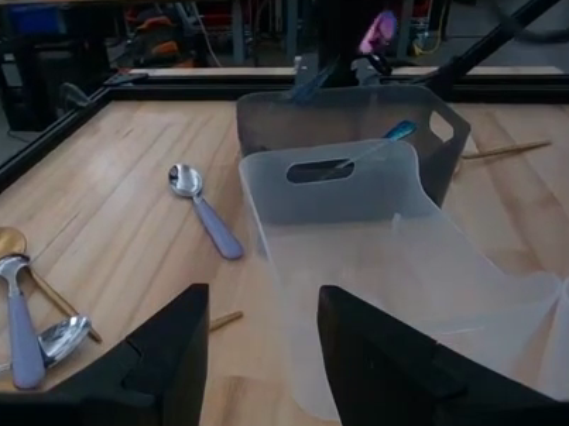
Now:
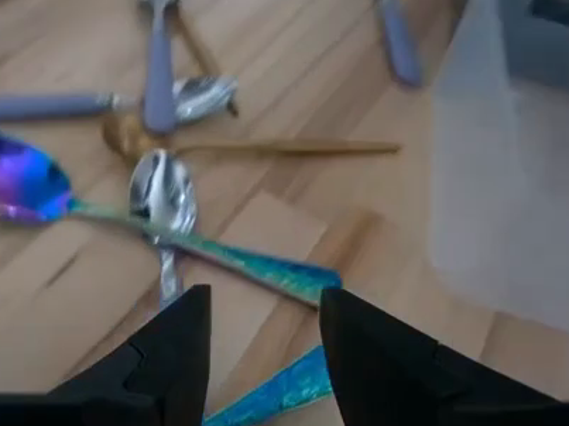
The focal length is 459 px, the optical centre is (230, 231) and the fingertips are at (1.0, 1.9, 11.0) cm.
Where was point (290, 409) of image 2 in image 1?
out of view
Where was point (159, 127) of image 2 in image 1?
[29, 384]
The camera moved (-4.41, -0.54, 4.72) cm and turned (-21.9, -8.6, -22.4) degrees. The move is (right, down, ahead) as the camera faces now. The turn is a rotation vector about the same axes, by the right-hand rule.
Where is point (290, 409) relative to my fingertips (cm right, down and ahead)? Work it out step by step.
Same point in image 1: out of view, so can't triangulate
Depth ≈ 18.9 cm
Right of the camera = (x - centre x) × depth / focal length = (290 - 230) × 18.9 / 459 = 2.5 cm
Down from the camera = (y - centre y) × depth / focal length = (409 - 231) × 18.9 / 459 = 7.3 cm
Offset = (right, down, depth) - fingertips = (2.5, 7.3, 18.9) - (1.0, 1.9, 11.0) = (1.5, 5.4, 7.9) cm
Between the fingers? no
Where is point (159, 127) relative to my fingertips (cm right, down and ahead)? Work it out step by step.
Same point in image 1: (29, 384)
Lens distortion: small
With the camera's turn undone = (29, 384) rotated by (21.9, 8.6, 22.4) degrees = (102, 136)
Disparity in x = 102 - 159 = -57 px
Pixels from centre = 102 - 230 = -128 px
Depth = (focal length × move right - pixels from centre × move ahead) / disparity = (459 × (-4.41) - (-128) × 4.72) / (-57) = (-2024.19 - (-604.16)) / (-57) = -1420.03 / (-57) = 24.9 cm
Right of the camera = (x - centre x) × depth / focal length = (159 - 230) × 24.9 / 459 = -3.9 cm
Down from the camera = (y - centre y) × depth / focal length = (127 - 231) × 24.9 / 459 = -5.6 cm
Offset = (right, down, depth) - fingertips = (-3.9, -5.6, 24.9) - (1.0, 1.9, 11.0) = (-4.9, -7.5, 13.9) cm
Between the fingers? no
